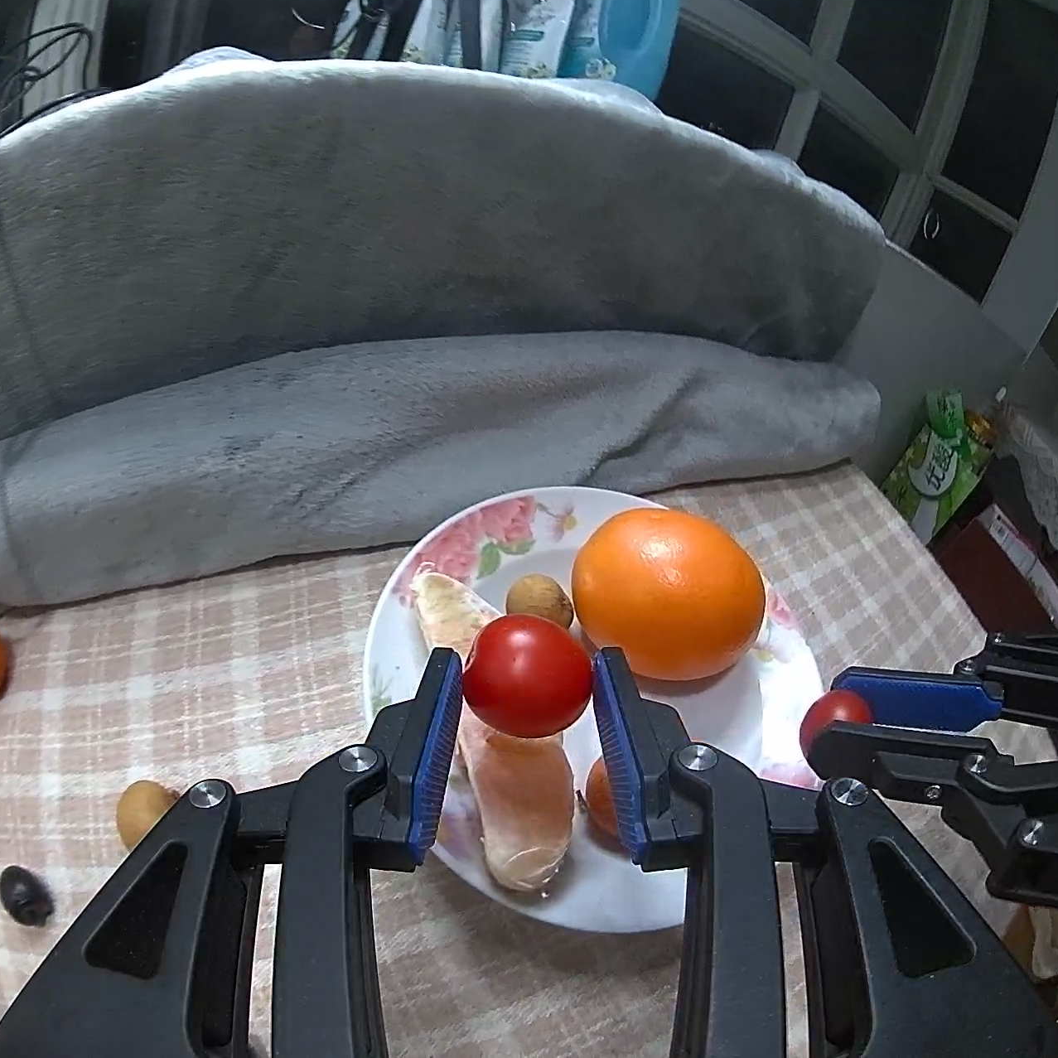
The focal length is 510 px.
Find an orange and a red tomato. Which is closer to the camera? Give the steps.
Orange: pixel (664, 588), depth ~ 16.6 cm
Red tomato: pixel (526, 670), depth ~ 11.4 cm
Depths: 11.4 < 16.6
Answer: red tomato
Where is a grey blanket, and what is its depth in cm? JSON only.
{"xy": [171, 393], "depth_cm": 16.5}
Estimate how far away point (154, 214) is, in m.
0.12
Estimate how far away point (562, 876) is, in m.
0.13
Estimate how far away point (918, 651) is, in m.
0.25
